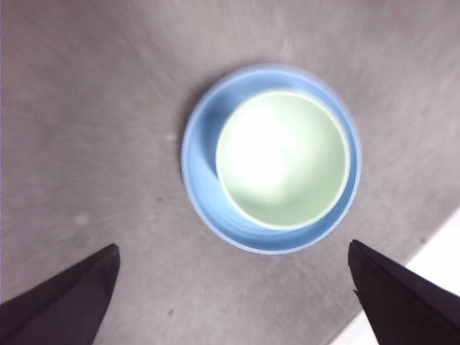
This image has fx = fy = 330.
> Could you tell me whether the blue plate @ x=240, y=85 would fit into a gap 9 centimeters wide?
No
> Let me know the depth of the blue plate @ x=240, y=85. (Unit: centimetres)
36.0 centimeters
